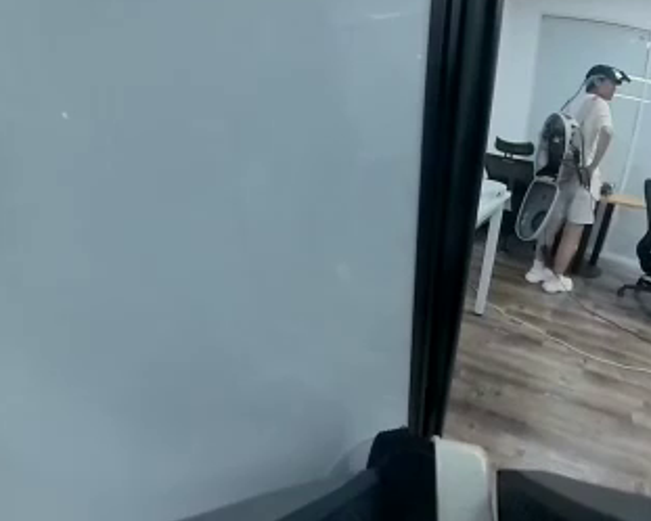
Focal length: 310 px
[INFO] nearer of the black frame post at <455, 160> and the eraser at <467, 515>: The eraser
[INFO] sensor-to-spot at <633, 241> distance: 2117 mm
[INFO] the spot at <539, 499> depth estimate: 52 mm
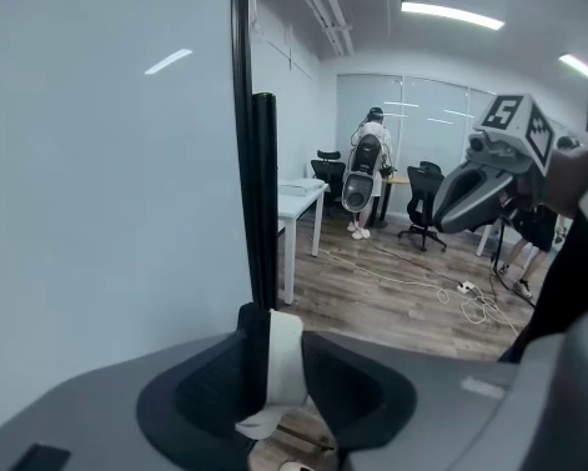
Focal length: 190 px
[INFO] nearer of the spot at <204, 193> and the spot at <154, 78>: The spot at <154, 78>
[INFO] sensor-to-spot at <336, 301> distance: 1495 mm
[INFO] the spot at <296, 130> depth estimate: 2230 mm
